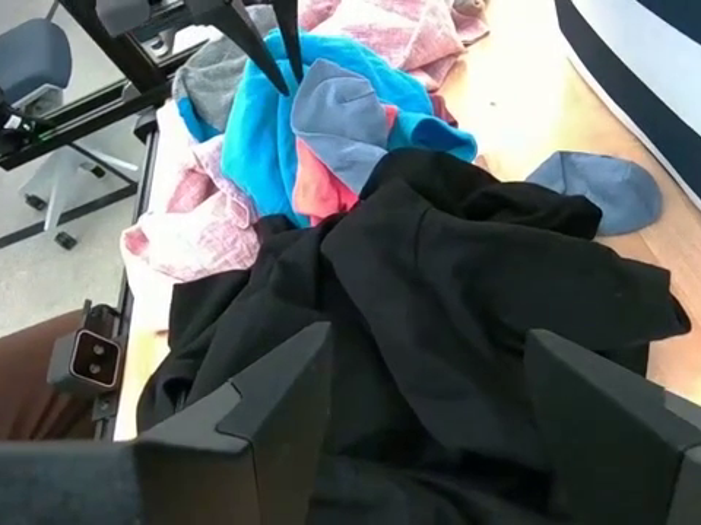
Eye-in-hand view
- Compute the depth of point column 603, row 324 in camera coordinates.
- I'd estimate 23.1 cm.
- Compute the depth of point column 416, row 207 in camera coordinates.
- I'd estimate 25.6 cm.
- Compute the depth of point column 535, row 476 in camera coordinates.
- I'd estimate 23.8 cm.
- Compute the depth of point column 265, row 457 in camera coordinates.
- I'd estimate 6.4 cm.
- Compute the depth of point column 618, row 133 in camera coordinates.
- I'd estimate 37.8 cm.
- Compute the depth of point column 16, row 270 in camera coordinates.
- I'd estimate 195.8 cm.
